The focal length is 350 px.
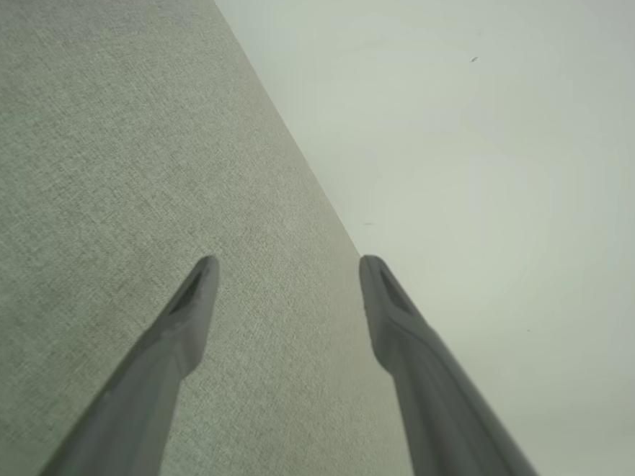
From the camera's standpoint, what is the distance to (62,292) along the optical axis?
0.421 ft

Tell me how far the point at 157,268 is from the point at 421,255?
1.993ft

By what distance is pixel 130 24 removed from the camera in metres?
0.216

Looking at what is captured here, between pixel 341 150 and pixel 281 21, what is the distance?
0.213 meters

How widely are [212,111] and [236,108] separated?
0.147ft

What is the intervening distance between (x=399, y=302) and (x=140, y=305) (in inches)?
4.87

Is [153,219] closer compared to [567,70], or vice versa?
[153,219]

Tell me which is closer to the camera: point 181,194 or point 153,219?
point 153,219

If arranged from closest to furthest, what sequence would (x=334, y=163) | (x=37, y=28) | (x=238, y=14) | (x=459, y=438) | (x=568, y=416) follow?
(x=459, y=438)
(x=37, y=28)
(x=238, y=14)
(x=334, y=163)
(x=568, y=416)

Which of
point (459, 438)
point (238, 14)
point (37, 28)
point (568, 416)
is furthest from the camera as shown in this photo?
point (568, 416)

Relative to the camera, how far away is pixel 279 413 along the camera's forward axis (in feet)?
0.697

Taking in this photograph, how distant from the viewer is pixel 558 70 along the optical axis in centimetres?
52.6

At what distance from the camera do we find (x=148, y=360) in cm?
6.7

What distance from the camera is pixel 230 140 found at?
0.274 meters

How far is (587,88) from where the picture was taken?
0.534 m

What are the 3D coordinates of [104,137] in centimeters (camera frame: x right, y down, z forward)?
(-10.6, -5.0, 16.8)

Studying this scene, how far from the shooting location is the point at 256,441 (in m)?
0.190

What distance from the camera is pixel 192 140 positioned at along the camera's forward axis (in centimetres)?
22.8

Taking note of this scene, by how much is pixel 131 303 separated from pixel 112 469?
11.5cm

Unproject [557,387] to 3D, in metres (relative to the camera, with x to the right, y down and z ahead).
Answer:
(0.583, 0.365, 0.864)

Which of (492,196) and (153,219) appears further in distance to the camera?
(492,196)

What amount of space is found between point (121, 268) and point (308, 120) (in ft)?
1.595

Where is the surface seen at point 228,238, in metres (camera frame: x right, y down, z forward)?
(-0.058, 0.001, 0.224)
